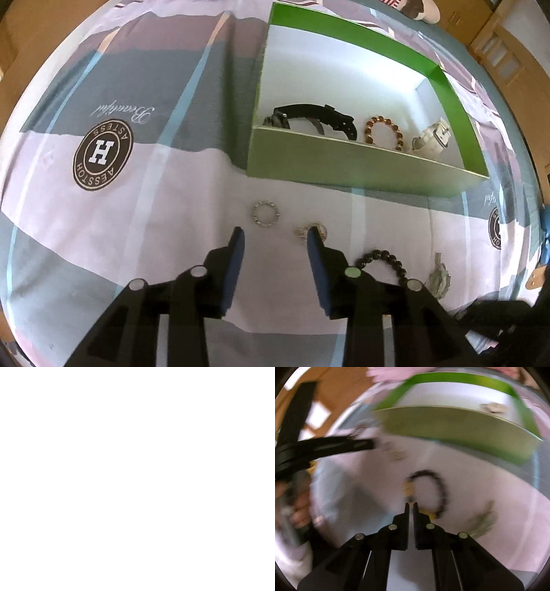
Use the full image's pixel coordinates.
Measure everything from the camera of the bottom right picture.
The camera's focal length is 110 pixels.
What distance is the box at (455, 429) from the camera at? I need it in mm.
123 mm.
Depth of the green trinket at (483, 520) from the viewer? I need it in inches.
4.2 in.
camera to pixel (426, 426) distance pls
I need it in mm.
146 mm.
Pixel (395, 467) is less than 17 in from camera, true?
Yep.
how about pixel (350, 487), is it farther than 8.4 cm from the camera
Yep.
